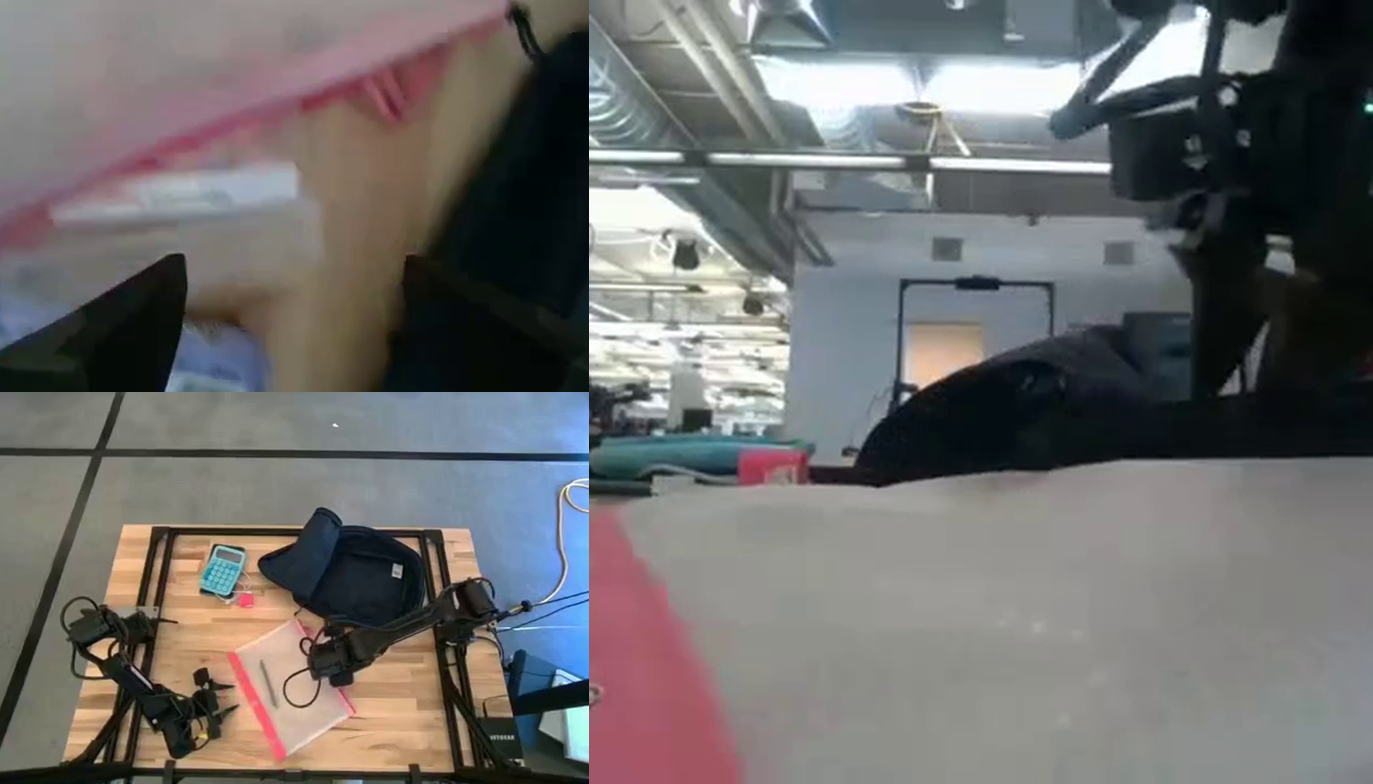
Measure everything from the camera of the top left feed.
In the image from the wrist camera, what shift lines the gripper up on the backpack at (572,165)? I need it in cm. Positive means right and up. (+12.1, +1.0)
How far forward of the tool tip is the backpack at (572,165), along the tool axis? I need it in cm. 7.4
